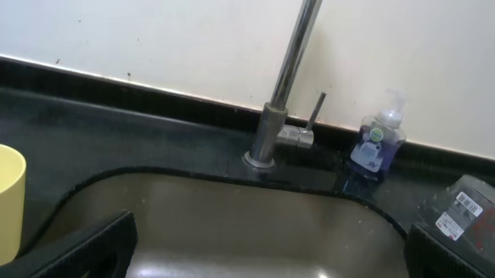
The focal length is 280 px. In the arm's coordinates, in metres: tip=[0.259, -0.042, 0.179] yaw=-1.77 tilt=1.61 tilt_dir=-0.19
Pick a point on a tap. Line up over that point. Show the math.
Tap: pixel (292, 73)
Where the gripper would land: below the image
Offset right in the image ≈ 0.029 m
Offset up in the image ≈ 0.300 m
Image right, in the arm's axes = (cos(yaw), sin(yaw)) = (cos(-1.77), sin(-1.77)) = (-0.198, -0.980)
Image up, in the arm's axes = (-sin(yaw), cos(yaw)) = (0.980, -0.198)
Move = offset right × image right + offset up × image up = 0.029 × (-0.198, -0.980) + 0.300 × (0.980, -0.198) = (0.288, -0.088) m
Target = tip + move = (0.259, -0.042) + (0.288, -0.088) = (0.547, -0.130) m
Distance to move = √(0.288² + (-0.088)²) = 0.301 m
Lined up already (within 0.02 m)? 0.301 ≥ 0.02, so no
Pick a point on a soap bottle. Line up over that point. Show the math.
Soap bottle: pixel (379, 141)
Where the gripper would land: below the image
Offset right in the image ≈ 0.210 m
Offset up in the image ≈ 0.348 m
Image right, in the arm's axes = (cos(yaw), sin(yaw)) = (cos(-1.77), sin(-1.77)) = (-0.198, -0.980)
Image up, in the arm's axes = (-sin(yaw), cos(yaw)) = (0.980, -0.198)
Move = offset right × image right + offset up × image up = 0.210 × (-0.198, -0.980) + 0.348 × (0.980, -0.198) = (0.299, -0.275) m
Target = tip + move = (0.259, -0.042) + (0.299, -0.275) = (0.558, -0.317) m
Distance to move = √(0.299² + (-0.275)²) = 0.406 m
Lined up already (within 0.02 m)? 0.406 ≥ 0.02, so no
